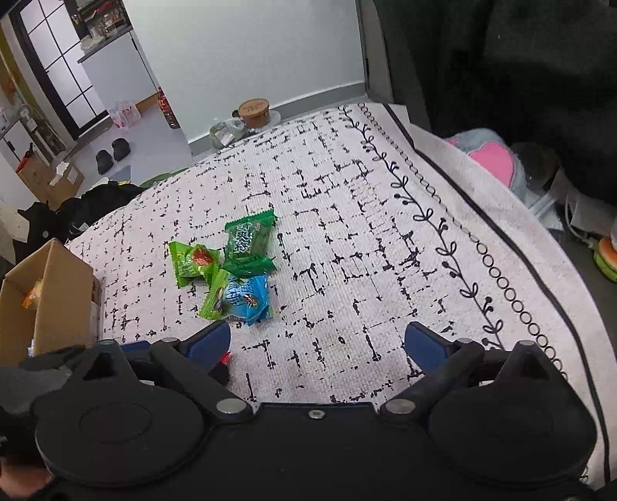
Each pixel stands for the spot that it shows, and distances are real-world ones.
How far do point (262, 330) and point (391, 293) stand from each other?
108 mm

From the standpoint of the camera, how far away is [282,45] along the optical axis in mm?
1006

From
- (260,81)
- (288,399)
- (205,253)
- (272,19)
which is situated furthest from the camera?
(260,81)

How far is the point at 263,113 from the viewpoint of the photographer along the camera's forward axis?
107.4 cm

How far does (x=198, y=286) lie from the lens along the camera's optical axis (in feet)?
0.86

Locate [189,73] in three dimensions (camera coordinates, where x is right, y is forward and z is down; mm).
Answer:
(-548, 976, -778)

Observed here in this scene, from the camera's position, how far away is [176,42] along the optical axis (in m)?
0.84

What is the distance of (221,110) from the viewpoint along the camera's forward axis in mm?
1172

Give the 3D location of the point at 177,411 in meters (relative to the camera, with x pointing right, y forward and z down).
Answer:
(-0.030, 0.050, 0.033)

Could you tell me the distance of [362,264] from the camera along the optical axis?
0.770 ft

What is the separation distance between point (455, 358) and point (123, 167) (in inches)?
72.60

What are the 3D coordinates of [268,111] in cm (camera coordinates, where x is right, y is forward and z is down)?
(-20.8, 111.2, -61.0)

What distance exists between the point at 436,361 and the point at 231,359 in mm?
175

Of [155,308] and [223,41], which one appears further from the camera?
[223,41]

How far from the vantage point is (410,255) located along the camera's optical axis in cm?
22.7

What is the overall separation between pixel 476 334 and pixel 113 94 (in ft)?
8.84

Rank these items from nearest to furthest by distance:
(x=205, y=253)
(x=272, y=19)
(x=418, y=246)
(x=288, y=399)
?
(x=288, y=399) < (x=418, y=246) < (x=205, y=253) < (x=272, y=19)

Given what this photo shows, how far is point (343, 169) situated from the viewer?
29.9cm

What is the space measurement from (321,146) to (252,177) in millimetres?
88

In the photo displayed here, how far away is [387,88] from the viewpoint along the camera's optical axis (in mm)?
1095

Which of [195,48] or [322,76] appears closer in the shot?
[195,48]

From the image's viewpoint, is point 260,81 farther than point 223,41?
Yes

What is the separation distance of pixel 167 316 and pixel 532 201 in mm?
394
